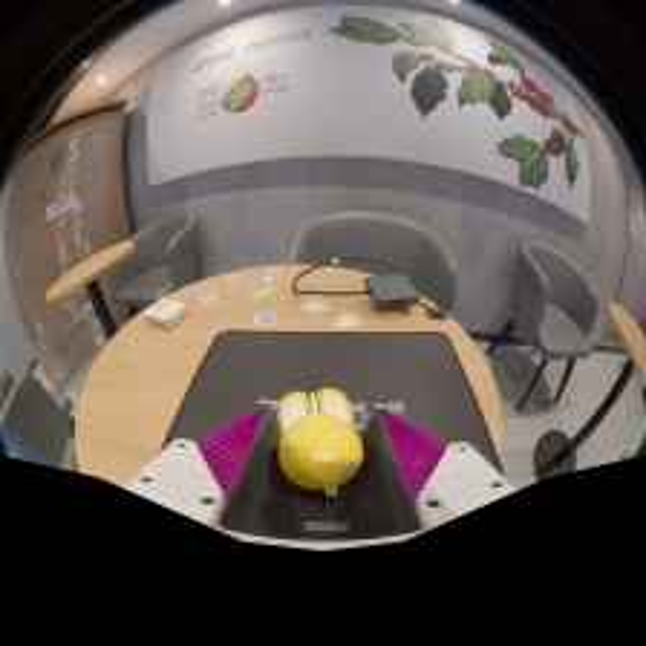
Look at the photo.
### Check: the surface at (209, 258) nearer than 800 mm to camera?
no

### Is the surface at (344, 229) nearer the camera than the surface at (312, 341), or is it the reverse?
the surface at (312, 341)

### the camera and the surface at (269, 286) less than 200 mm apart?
no

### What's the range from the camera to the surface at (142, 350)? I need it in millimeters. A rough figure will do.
294 mm

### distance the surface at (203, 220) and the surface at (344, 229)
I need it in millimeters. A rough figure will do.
977 mm

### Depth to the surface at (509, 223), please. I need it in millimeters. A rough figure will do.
1030 mm

